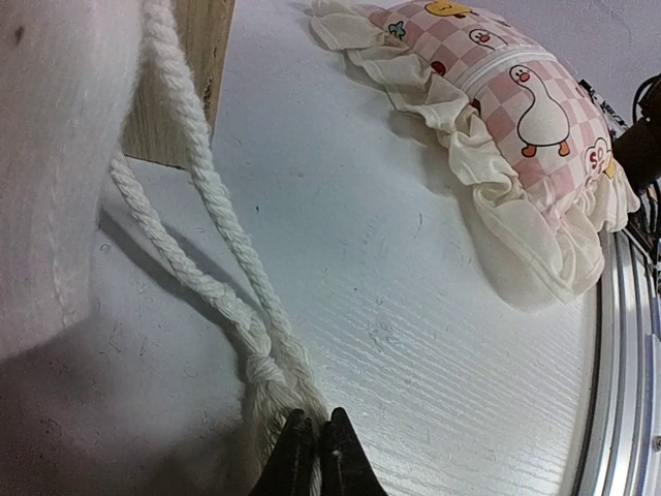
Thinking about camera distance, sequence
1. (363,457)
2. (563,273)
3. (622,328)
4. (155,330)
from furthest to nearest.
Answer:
(622,328) → (563,273) → (155,330) → (363,457)

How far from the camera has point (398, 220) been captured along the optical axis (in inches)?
6.33

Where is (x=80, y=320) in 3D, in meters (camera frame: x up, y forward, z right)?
(-0.026, 0.098, -0.081)

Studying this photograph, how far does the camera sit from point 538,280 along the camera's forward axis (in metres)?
0.148

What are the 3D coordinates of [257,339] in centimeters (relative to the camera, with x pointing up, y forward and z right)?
(-3.2, 11.3, -2.1)

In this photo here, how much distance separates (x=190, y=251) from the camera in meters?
0.123

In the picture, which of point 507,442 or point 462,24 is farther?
point 462,24

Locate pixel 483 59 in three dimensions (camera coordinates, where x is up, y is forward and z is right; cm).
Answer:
(10.8, 17.4, 9.5)

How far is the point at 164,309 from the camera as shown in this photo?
4.35 inches

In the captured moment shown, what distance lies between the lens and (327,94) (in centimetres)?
19.0

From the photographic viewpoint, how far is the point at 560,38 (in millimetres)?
356

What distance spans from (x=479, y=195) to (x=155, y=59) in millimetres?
161

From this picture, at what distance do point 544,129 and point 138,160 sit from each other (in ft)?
0.665

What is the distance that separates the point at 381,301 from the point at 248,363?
2.28 inches

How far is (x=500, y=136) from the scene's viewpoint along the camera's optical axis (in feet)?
0.569

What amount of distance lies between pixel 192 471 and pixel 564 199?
0.693 feet

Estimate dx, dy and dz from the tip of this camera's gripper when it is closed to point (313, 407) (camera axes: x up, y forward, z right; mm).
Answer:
(1, 11, -2)

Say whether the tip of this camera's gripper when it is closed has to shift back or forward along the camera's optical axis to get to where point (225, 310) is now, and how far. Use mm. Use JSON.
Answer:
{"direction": "forward", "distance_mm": 21}

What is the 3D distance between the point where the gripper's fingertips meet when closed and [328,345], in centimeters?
3.4

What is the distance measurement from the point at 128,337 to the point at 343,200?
104mm

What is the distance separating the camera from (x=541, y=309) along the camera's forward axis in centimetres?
16.8

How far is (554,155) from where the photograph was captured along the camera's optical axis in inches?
6.28

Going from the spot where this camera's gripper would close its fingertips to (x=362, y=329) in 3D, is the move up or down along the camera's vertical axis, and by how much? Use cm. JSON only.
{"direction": "up", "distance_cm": 2.0}

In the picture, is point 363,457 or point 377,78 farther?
point 377,78

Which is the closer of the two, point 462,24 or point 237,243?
point 237,243

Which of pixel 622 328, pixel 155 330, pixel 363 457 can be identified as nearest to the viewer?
pixel 363 457

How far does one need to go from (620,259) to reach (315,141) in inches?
9.90
